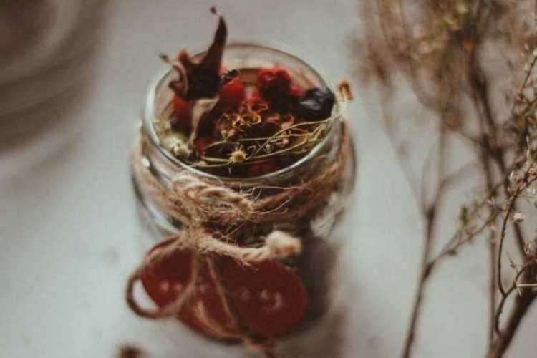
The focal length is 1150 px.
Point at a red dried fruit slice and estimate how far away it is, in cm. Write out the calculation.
Pixel: (243, 286)
Edges: (140, 278), (303, 308)
Size in pixels = √((303 − 140)² + (308 − 278)²) = 166 px
True size ≈ 5.7 cm
Depth = focal length × true size ÷ size in pixels = 1150 × 5.7 ÷ 166 = 39.5 cm
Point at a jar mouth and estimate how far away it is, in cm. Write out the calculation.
Pixel: (203, 174)
Edges: (143, 121), (341, 117)
Size in pixels = √((341 − 143)² + (121 − 117)²) = 198 px
True size ≈ 6.4 cm
Depth = focal length × true size ÷ size in pixels = 1150 × 6.4 ÷ 198 = 37.2 cm
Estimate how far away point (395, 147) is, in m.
0.477
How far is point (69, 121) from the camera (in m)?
0.487
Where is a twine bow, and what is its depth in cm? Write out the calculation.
Pixel: (225, 214)
Edges: (128, 278), (341, 180)
Size in pixels = √((341 − 128)² + (278 − 180)²) = 234 px
True size ≈ 7.5 cm
Depth = focal length × true size ÷ size in pixels = 1150 × 7.5 ÷ 234 = 36.9 cm
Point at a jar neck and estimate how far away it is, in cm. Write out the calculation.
Pixel: (267, 180)
Edges: (145, 165), (336, 158)
Size in pixels = √((336 − 145)² + (165 − 158)²) = 191 px
True size ≈ 6.1 cm
Depth = focal length × true size ÷ size in pixels = 1150 × 6.1 ÷ 191 = 36.7 cm
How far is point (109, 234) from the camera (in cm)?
45.8
